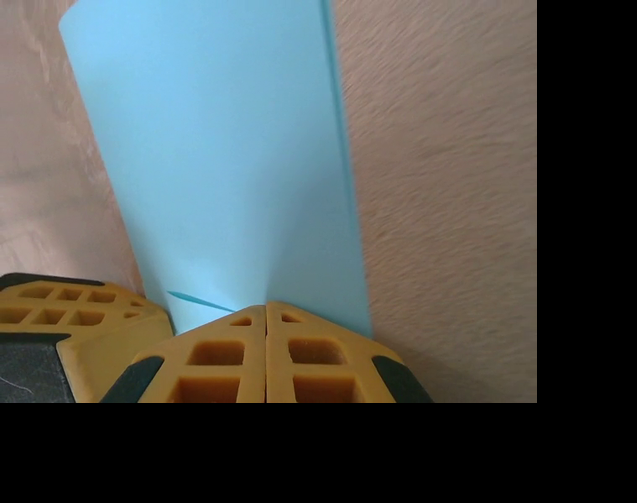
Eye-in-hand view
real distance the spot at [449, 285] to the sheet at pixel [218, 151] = 6 centimeters
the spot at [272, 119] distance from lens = 7 centimeters
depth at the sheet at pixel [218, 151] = 9 centimeters
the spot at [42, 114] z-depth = 15 centimeters
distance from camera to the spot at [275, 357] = 6 centimeters
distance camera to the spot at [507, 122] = 5 centimeters
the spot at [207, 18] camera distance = 8 centimeters
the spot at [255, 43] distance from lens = 7 centimeters
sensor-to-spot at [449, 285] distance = 6 centimeters
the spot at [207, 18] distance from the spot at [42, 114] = 12 centimeters
